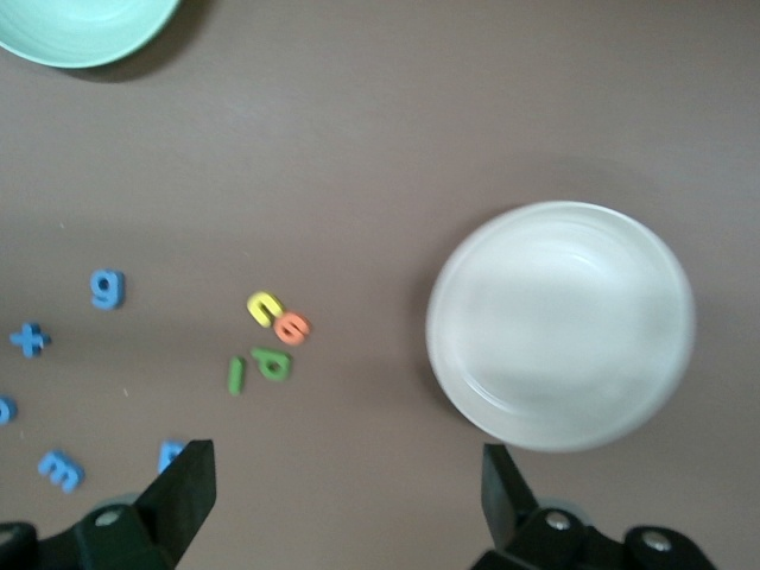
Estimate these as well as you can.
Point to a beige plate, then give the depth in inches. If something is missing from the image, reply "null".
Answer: (561, 322), 14.7 inches
